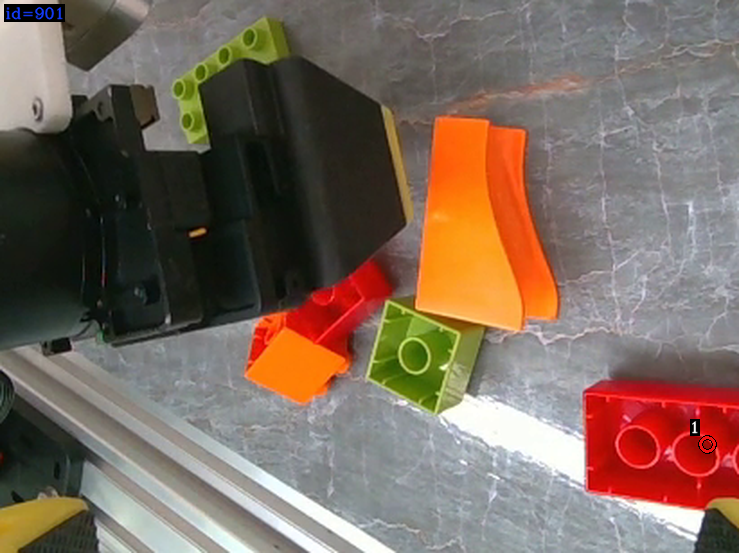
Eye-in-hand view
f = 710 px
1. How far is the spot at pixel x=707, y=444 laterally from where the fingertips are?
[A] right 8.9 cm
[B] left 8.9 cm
[A]
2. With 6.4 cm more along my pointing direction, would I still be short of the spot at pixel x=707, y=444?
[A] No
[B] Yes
[B]
